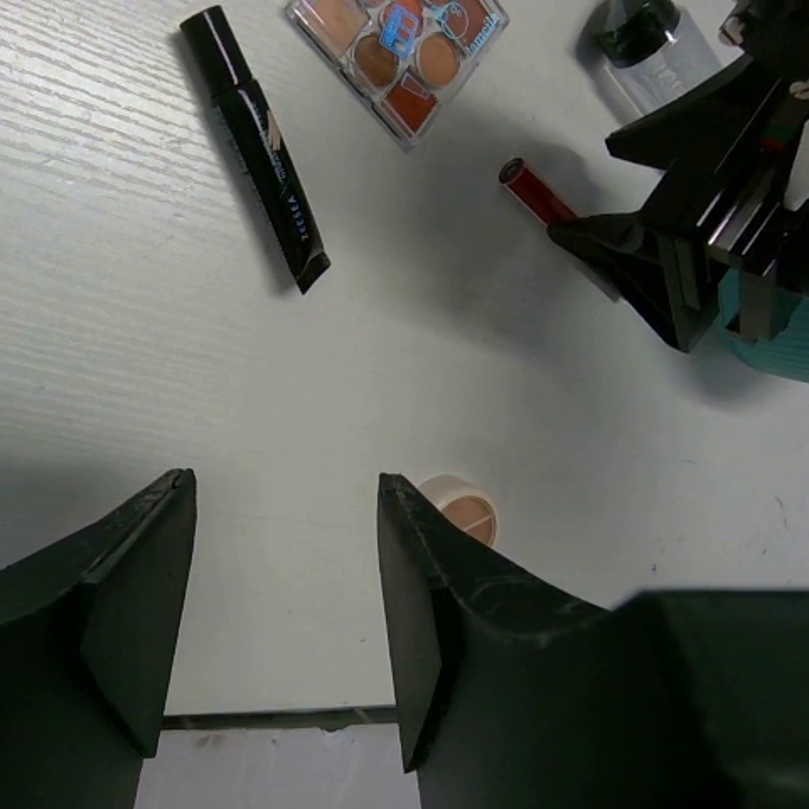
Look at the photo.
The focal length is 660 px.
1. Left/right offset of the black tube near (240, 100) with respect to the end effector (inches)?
I'd say 0.7 inches left.
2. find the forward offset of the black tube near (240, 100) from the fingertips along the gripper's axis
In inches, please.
5.5 inches.
